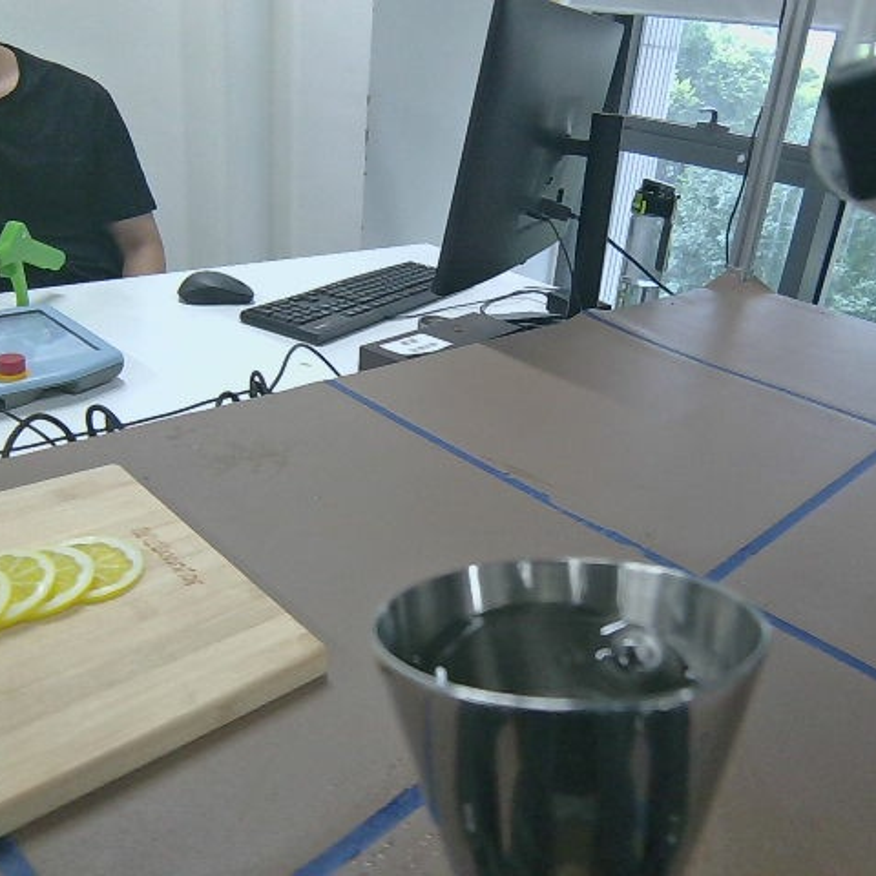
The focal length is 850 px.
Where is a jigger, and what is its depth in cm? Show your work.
Pixel: (553, 771)
Endpoints: (398, 717), (741, 717)
Span in the image = 741 − 398 = 343 px
Physical span ≈ 4.2 cm
Depth = focal length × physical span ÷ span in the image = 850 × 4.2 ÷ 343 = 10.4 cm
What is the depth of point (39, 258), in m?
1.139
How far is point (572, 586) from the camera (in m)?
0.146
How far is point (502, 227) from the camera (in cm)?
103.3
